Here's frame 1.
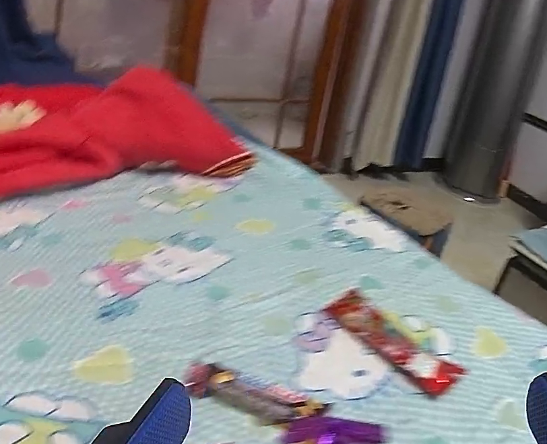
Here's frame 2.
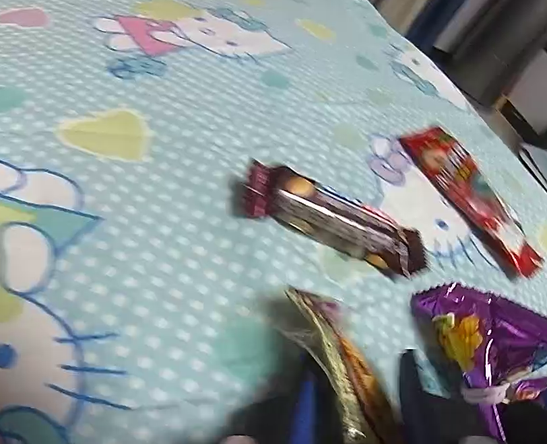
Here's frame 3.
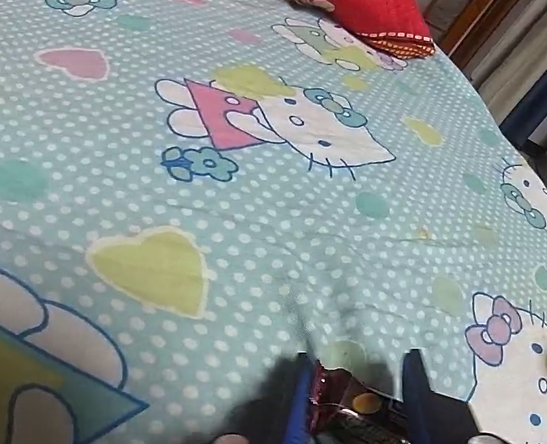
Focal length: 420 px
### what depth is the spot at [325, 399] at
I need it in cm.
10.3

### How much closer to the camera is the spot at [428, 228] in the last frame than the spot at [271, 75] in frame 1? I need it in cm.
180.2

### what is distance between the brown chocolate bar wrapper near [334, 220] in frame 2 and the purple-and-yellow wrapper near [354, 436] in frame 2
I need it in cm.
8.1

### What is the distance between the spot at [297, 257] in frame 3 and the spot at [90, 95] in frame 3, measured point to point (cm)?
11.2

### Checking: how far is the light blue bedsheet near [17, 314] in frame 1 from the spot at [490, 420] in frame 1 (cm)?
33.7

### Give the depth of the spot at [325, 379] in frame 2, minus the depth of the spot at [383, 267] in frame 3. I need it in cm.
-4.9

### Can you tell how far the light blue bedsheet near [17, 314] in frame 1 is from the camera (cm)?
25.6

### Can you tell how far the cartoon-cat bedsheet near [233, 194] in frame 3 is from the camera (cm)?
15.4

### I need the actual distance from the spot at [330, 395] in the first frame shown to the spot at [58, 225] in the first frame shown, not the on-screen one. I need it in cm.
29.7

